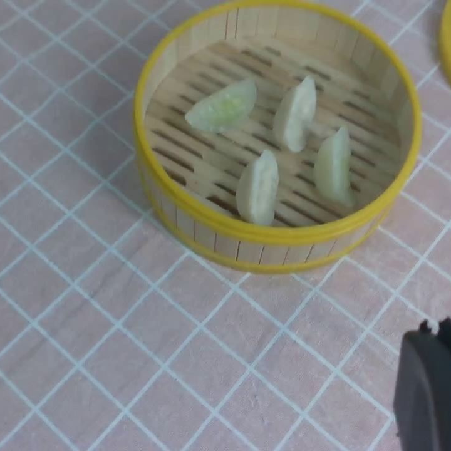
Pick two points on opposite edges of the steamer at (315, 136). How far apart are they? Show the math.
Real size ≈ 21.3 cm
Endpoints: (135, 136), (420, 136)
Size in pixels = 420 - 135 = 285 px
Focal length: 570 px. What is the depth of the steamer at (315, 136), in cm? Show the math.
Distance = focal length * real size / size in pixels = 570 * 21.3 / 285 = 42.6 cm
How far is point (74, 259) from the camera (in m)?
0.45
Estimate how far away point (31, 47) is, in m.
0.54
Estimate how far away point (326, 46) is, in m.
0.49
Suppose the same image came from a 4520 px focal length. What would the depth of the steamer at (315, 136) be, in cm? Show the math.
Distance = focal length * real size / size in pixels = 4520 * 21.3 / 285 = 337.8 cm
